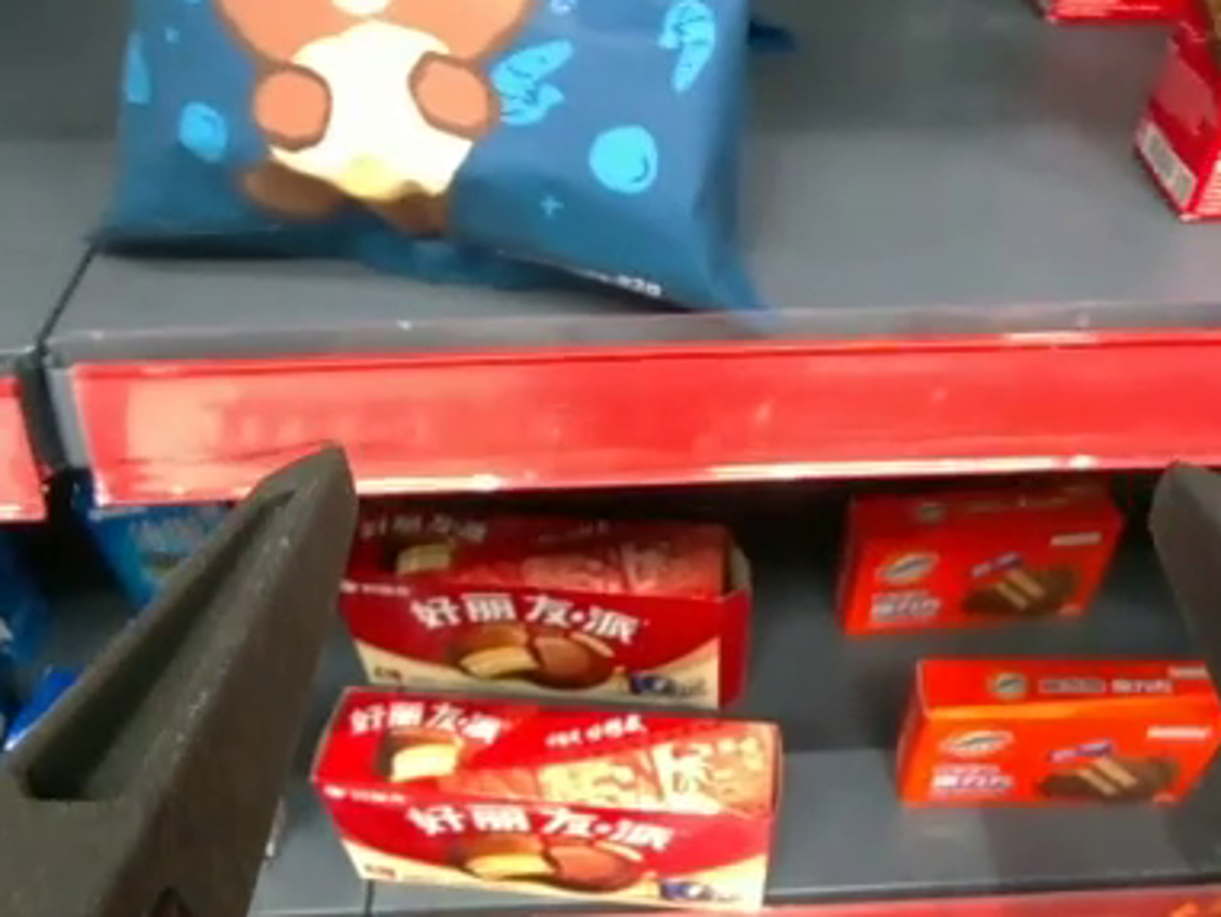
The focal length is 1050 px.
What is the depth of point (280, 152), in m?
0.252
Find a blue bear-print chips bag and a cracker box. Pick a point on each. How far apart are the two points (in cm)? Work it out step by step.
Blue bear-print chips bag: at (424, 107), depth: about 24.4 cm
Cracker box: at (604, 806), depth: about 50.7 cm
Offset in the image plane: about 23.6 cm
Depth offset = 50.7 - 24.4 = 26.3 cm
Total distance = sqrt(offset in the image plane^2 + depth offset^2) = sqrt(23.6^2 + 26.3^2) = 35.3 cm
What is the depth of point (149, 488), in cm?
28.7
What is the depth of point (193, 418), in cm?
28.0
